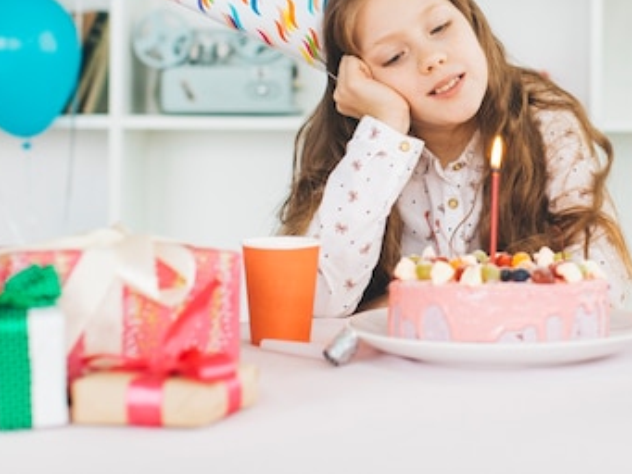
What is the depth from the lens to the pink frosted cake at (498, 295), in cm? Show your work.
Edges: (388, 299), (610, 294)
Real size across the view ≈ 17.0 cm
Size in the image = √((610 − 388)² + (299 − 294)²) = 222 px
Focal length ≈ 1300 px
Depth = focal length × real size / size in the image = 1300 × 17.0 / 222 = 99.5 cm
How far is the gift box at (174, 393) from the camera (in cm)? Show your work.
Edges: (71, 402), (256, 395)
Real size across the view ≈ 11.1 cm
Size in the image = √((256 − 71)² + (402 − 395)²) = 185 px
Depth = focal length × real size / size in the image = 1300 × 11.1 / 185 = 78.0 cm
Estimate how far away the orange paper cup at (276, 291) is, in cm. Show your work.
Edges: (281, 236), (281, 341)
Real size across the view ≈ 9.0 cm
Size in the image = 341 − 236 = 105 px
Depth = focal length × real size / size in the image = 1300 × 9.0 / 105 = 111.4 cm
